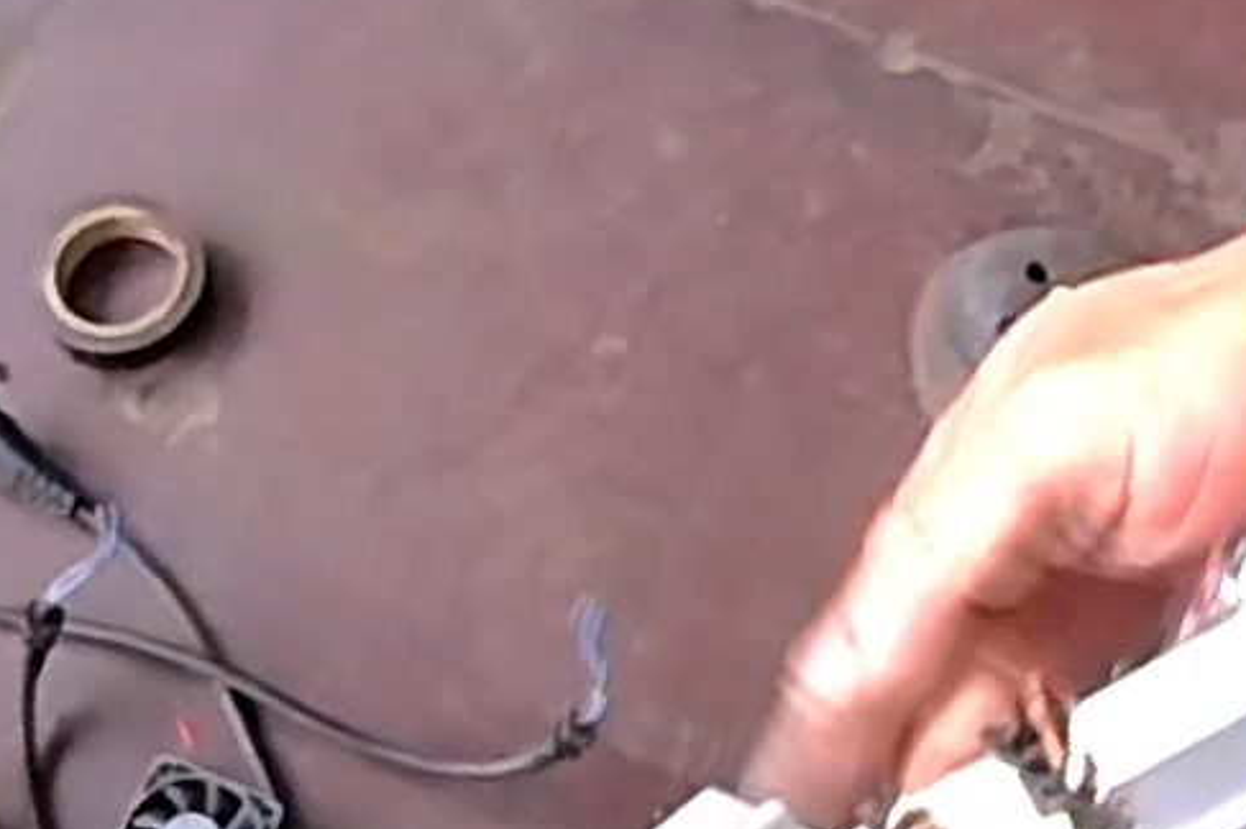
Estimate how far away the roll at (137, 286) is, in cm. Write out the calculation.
Endpoints: (37, 285), (215, 285)
Real span ~ 6.5 cm
Apparent span = 215 - 37 = 178 px
Focal length ~ 1930 px
Depth = focal length * real span / apparent span = 1930 * 6.5 / 178 = 70.5 cm
